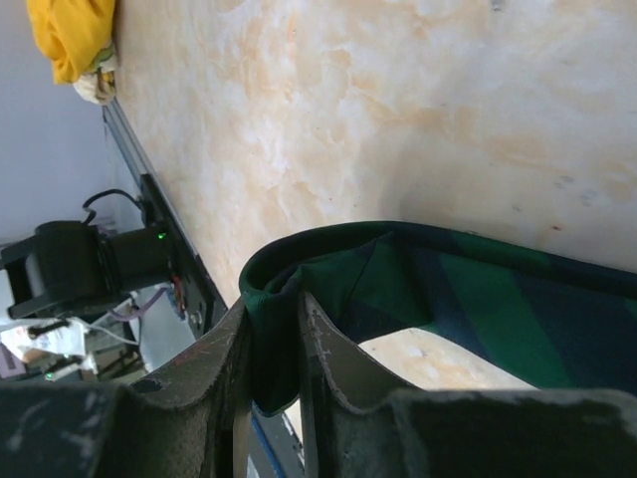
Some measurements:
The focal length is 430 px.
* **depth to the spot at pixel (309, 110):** 202 mm
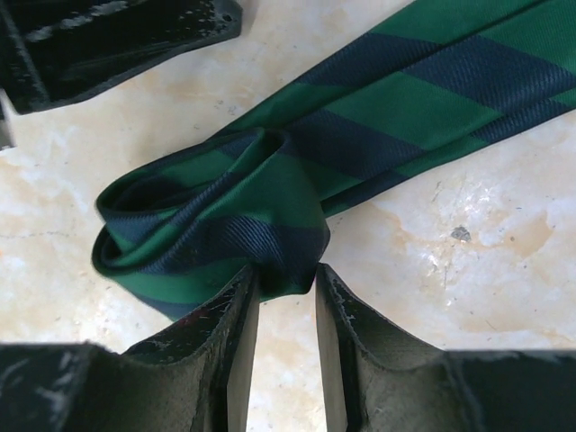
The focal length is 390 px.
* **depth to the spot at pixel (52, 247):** 216 mm
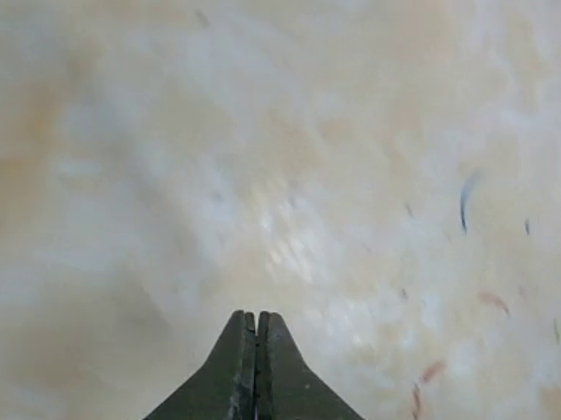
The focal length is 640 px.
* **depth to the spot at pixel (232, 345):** 121 mm
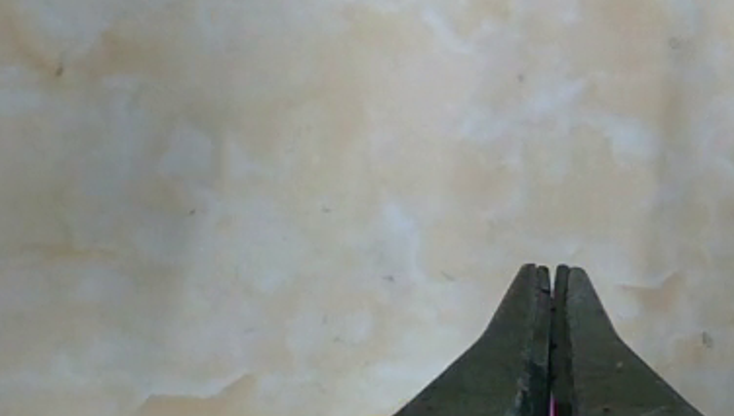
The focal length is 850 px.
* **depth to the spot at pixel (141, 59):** 258 mm
